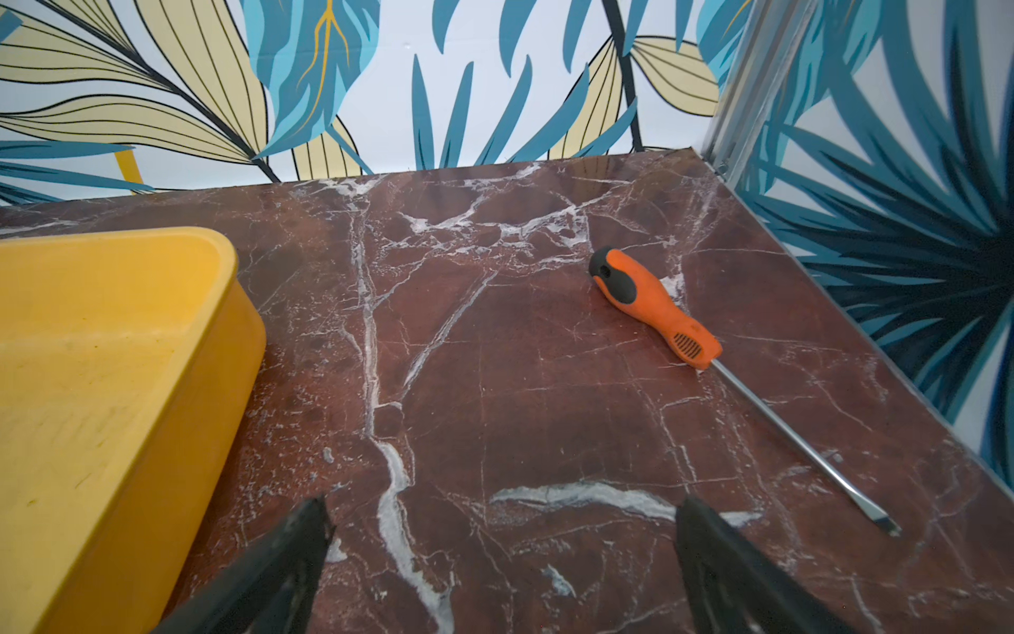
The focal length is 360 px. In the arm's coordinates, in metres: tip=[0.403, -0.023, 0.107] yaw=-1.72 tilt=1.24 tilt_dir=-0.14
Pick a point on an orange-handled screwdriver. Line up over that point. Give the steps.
Orange-handled screwdriver: pixel (657, 307)
Where the gripper would land: (506, 585)
Error right in the image ≈ 0.099 m
Error up in the image ≈ 0.134 m
Image right, in the arm's axes = (cos(yaw), sin(yaw)) = (cos(-1.72), sin(-1.72)) = (-0.149, -0.989)
Image up, in the arm's axes = (-sin(yaw), cos(yaw)) = (0.989, -0.149)
Move = error right × image right + error up × image up = 0.099 × (-0.149, -0.989) + 0.134 × (0.989, -0.149) = (0.118, -0.118) m
Target = tip + move = (0.403, -0.023) + (0.118, -0.118) = (0.521, -0.141) m
Length of the move = √(0.118² + (-0.118)²) = 0.167 m
Lined up already (within 0.02 m)? 0.167 ≥ 0.02, so no
